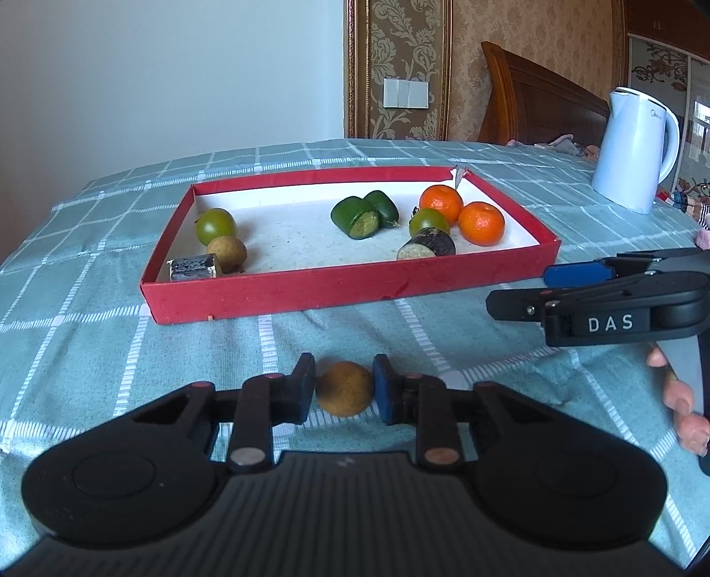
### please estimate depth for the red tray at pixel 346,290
20.7 cm.

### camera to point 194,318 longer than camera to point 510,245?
No.

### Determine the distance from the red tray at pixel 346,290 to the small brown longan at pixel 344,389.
8.2 cm.

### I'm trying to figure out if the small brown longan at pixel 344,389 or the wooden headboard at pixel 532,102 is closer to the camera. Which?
The small brown longan.

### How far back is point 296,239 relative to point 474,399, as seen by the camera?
19.7 cm.

